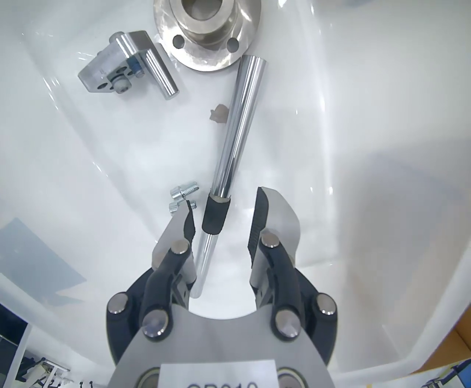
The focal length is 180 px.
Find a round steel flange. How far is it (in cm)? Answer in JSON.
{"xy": [208, 30], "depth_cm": 8.9}
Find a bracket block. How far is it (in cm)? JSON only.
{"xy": [125, 69], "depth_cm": 9.3}
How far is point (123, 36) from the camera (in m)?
0.080
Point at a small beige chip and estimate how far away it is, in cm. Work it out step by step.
Location: (219, 111)
Endpoints: (217, 123), (221, 104)
Apparent size = √((221 − 217)² + (123 − 104)²) = 19 px
Actual size ≈ 1.3 cm
Depth = focal length × actual size / apparent size = 180 × 1.3 / 19 = 12.3 cm
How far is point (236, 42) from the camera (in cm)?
9.8
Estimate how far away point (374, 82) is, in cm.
10.7
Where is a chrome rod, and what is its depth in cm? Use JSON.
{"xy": [238, 122], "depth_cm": 11.4}
